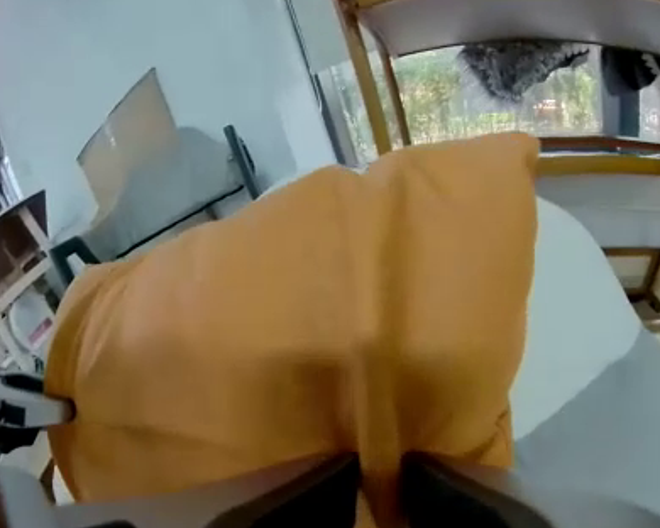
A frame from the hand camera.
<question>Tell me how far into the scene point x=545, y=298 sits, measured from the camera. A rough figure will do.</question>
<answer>~15 centimeters</answer>
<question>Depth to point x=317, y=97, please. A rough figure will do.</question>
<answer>~77 centimeters</answer>
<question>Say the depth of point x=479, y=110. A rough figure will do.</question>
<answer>~74 centimeters</answer>
